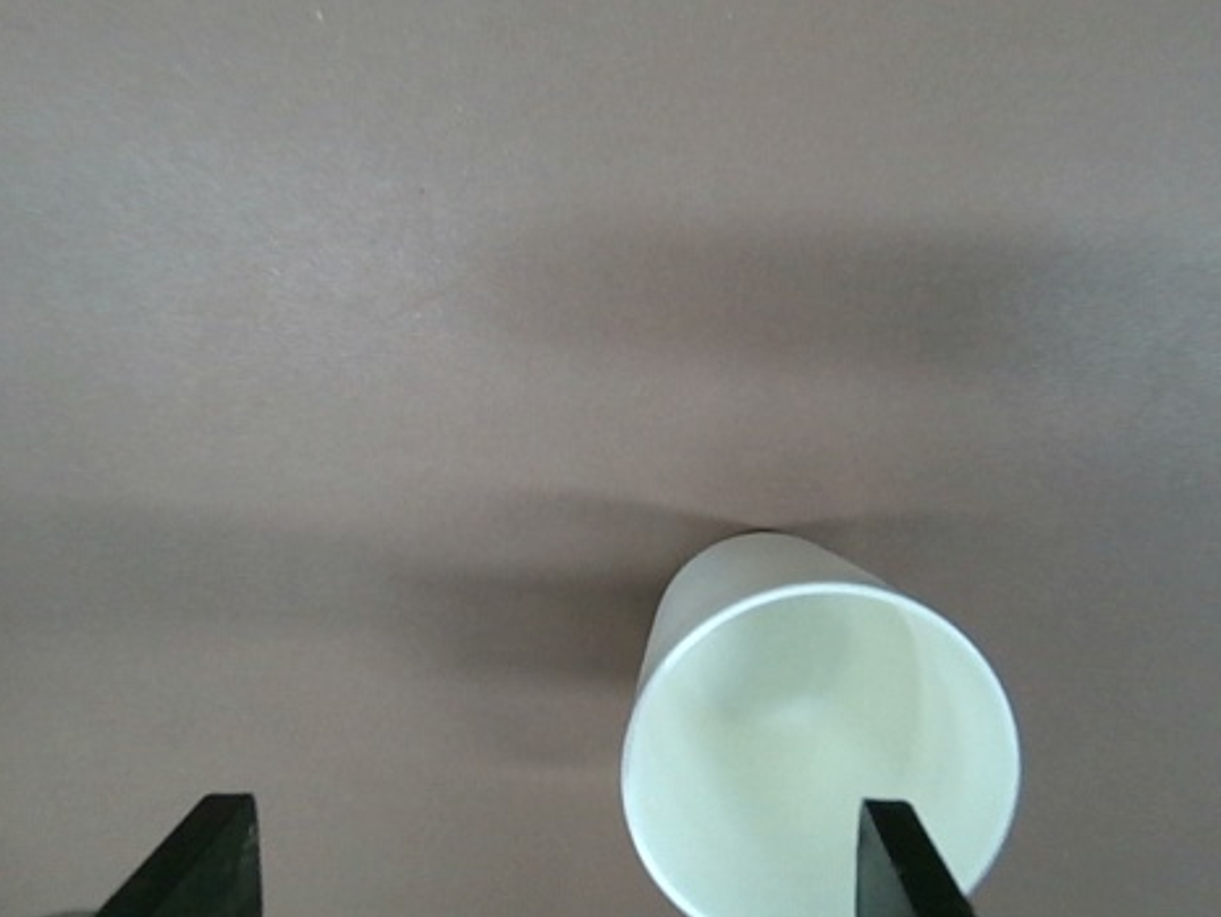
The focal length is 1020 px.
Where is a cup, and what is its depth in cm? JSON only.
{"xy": [803, 692], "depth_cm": 27.5}
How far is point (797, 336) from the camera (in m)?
0.261
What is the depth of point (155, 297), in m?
0.258
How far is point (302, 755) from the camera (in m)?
0.280
